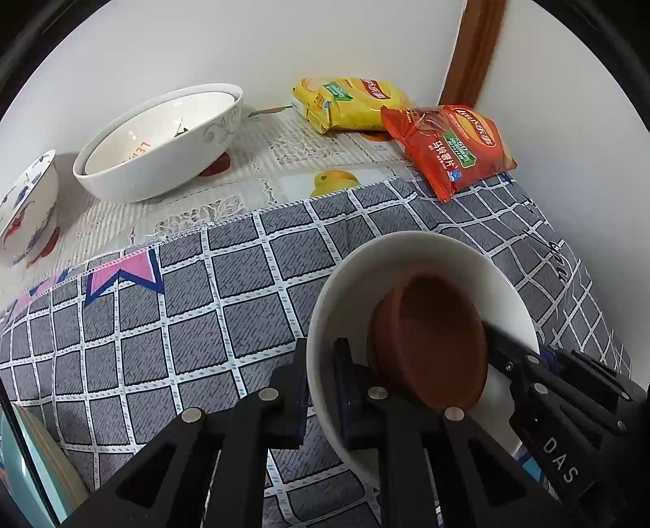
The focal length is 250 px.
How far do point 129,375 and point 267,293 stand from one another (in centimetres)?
11.3

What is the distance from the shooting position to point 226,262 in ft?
0.537

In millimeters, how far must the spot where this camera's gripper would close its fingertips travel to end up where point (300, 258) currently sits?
66

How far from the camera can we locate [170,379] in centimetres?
12.5

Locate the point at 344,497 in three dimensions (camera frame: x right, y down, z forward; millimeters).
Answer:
(13, 114, 96)

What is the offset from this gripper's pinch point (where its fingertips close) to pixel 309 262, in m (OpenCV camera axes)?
(-0.007, -0.048, 0.039)

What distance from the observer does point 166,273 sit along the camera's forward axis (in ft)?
0.512

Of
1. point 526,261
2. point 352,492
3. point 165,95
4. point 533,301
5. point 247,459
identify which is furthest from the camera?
point 165,95

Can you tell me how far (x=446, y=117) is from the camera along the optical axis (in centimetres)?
20.5

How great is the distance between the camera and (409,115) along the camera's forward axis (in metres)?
0.201

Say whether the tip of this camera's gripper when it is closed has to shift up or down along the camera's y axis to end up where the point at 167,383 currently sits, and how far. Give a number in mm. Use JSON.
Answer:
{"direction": "down", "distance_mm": 27}

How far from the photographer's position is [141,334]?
5.32 inches

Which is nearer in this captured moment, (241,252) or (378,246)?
(378,246)

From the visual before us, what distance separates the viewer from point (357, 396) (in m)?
0.075

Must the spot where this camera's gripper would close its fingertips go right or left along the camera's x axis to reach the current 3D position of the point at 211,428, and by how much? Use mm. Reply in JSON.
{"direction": "left", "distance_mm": 33}

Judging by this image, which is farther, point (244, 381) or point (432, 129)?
point (432, 129)

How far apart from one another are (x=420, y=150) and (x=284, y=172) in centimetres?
13.3

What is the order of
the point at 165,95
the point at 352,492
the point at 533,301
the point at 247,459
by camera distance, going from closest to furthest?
the point at 247,459 < the point at 352,492 < the point at 533,301 < the point at 165,95

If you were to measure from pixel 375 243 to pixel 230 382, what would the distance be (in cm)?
10.9

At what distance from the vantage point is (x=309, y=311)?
153 millimetres

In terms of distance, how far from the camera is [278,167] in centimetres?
22.5

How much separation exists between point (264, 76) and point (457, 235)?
33.3cm

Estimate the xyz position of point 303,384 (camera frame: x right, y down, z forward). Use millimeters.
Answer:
(-6, 35, 81)

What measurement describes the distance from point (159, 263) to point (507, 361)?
230mm

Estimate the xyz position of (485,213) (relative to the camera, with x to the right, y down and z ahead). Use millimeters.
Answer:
(183, -77, 227)

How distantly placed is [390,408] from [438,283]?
68mm

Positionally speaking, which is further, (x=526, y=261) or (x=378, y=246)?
(x=526, y=261)
